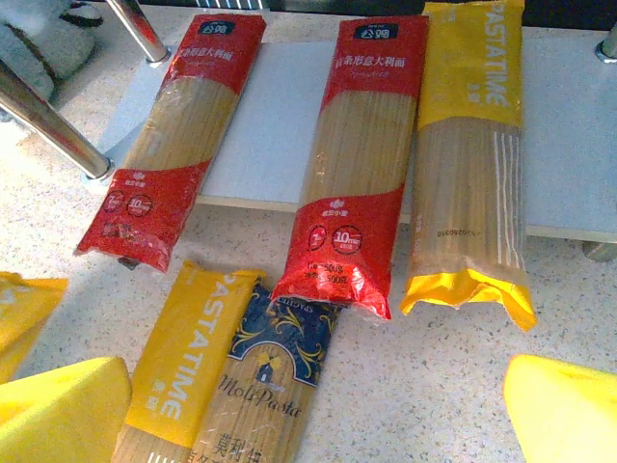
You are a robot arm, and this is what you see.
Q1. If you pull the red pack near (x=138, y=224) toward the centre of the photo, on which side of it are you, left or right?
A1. Right

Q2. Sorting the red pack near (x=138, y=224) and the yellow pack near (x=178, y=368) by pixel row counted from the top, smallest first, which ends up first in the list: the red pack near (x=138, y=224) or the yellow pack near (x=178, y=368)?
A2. The red pack

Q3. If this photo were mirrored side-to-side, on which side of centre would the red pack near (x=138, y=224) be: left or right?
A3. Right

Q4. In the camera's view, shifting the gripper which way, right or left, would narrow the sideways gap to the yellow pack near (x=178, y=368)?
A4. Left

